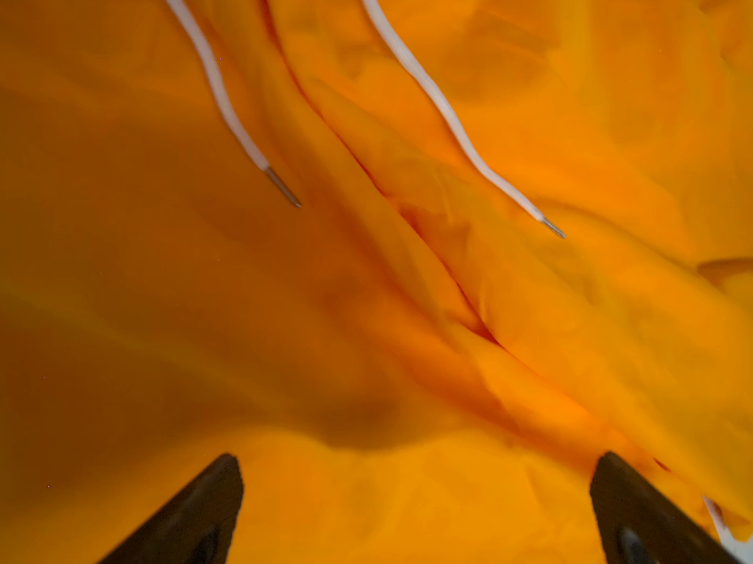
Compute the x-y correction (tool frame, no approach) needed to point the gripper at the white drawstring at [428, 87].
Relative to where the gripper currently aims, the white drawstring at [428, 87] lies 0.8 centimeters to the right and 8.1 centimeters up.
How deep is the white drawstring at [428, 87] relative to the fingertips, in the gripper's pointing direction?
The axial distance from the jaws to the white drawstring at [428, 87] is 12.4 centimeters.
